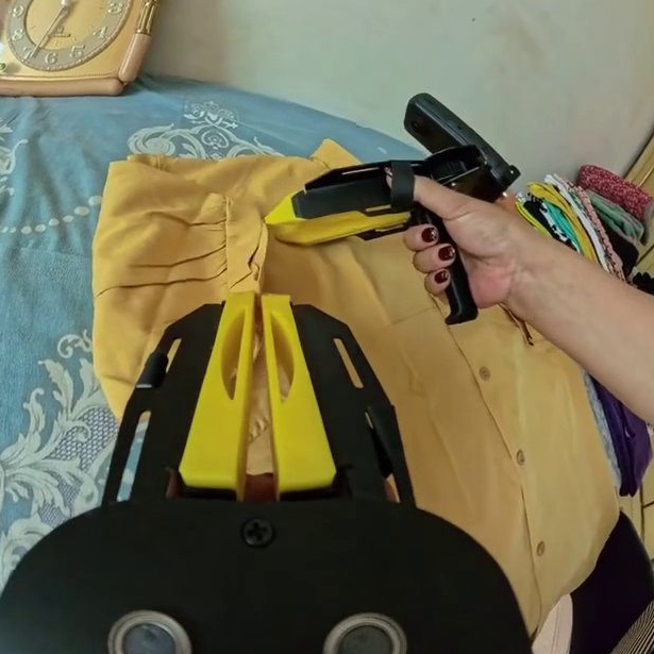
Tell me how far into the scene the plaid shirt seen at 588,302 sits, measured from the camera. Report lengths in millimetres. This image doesn't seem to have a plaid shirt in it.
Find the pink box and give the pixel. This photo doesn't show any pink box.
